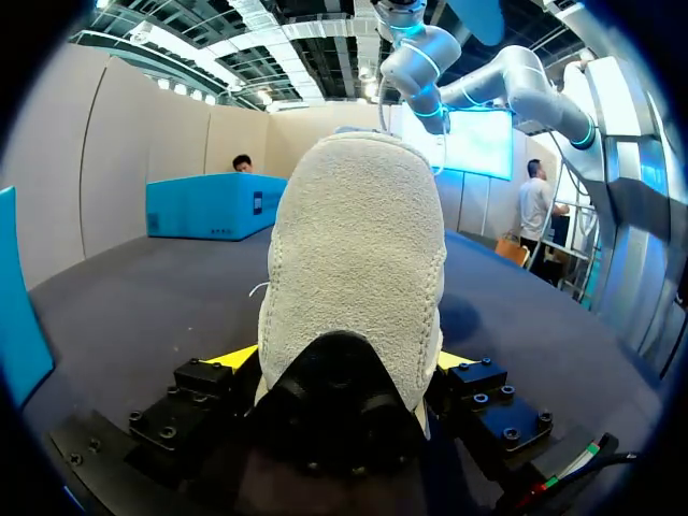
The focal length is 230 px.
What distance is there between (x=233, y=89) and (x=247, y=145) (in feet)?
11.66

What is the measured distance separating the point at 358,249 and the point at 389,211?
0.054 ft

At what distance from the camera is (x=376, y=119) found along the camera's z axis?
206.6cm

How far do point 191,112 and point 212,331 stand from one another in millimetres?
2490

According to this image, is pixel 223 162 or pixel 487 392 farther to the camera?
pixel 223 162

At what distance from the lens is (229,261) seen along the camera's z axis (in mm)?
315

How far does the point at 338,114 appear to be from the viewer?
6.996 feet

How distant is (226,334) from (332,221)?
0.14m

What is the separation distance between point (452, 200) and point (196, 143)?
267.2 centimetres

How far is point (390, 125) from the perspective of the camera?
2.05 meters

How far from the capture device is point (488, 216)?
181.1cm

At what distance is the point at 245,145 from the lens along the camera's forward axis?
7.218ft

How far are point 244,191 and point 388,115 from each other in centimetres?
225.1

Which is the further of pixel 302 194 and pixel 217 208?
pixel 217 208

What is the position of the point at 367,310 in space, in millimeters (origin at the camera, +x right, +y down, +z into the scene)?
(8, 14, 68)

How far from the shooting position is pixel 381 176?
71 millimetres

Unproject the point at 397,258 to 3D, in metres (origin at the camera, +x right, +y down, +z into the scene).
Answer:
(0.017, -0.002, 0.070)

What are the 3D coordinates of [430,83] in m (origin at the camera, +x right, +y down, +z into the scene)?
(0.180, -0.366, 0.327)

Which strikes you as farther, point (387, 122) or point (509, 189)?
point (387, 122)

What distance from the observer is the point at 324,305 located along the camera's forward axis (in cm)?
6.9

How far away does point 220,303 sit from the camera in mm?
199

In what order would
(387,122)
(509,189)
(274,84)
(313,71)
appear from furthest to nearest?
(274,84) > (313,71) > (387,122) > (509,189)

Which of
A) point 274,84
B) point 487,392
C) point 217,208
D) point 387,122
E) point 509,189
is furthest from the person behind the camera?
point 274,84
